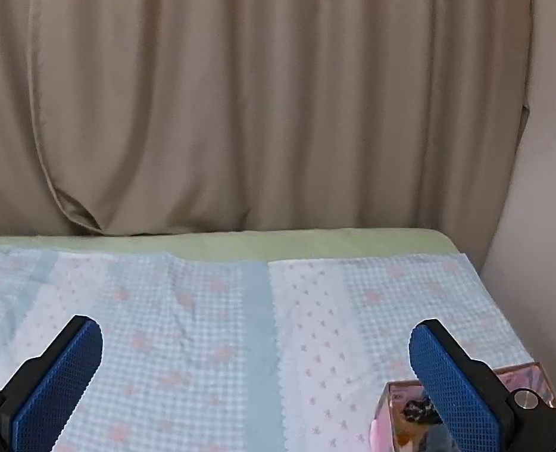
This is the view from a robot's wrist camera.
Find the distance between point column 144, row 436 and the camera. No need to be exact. 0.51 meters from the camera.
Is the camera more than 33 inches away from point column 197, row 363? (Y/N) N.
